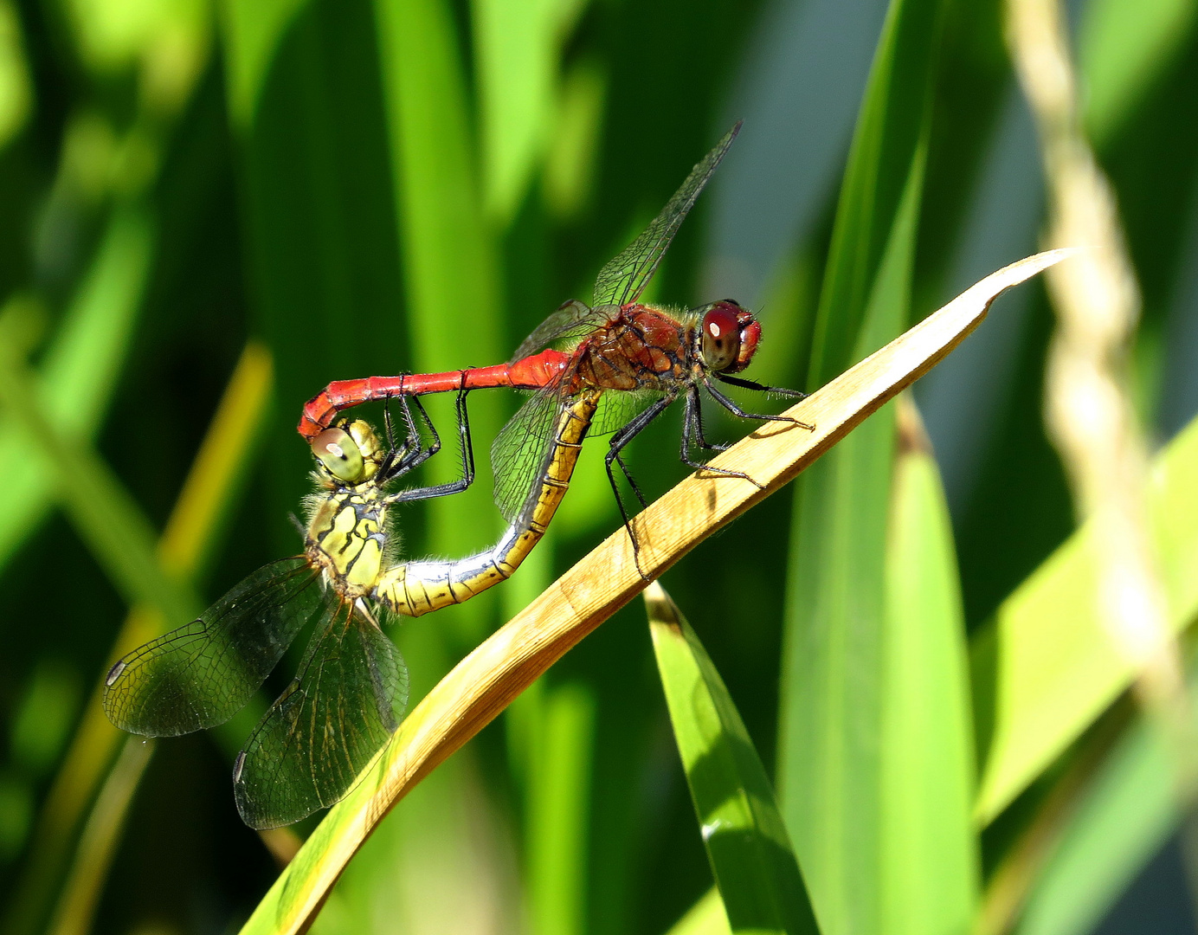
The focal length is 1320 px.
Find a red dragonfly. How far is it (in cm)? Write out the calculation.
Location: (601, 364)
Edge pixels: (305, 436), (748, 311)
Size in pixels = √((748 − 305)² + (436 − 311)²) = 460 px
True size ≈ 3.3 cm
Depth = focal length × true size ÷ size in pixels = 1320 × 3.3 ÷ 460 = 9.5 cm
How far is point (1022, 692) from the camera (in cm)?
8.1
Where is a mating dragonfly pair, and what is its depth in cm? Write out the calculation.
Location: (358, 526)
Edge pixels: (138, 732), (737, 128)
Size in pixels = √((737 − 138)² + (732 − 128)²) = 851 px
True size ≈ 6.0 cm
Depth = focal length × true size ÷ size in pixels = 1320 × 6.0 ÷ 851 = 9.3 cm
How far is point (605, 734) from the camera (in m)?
0.101
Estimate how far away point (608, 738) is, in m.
0.101
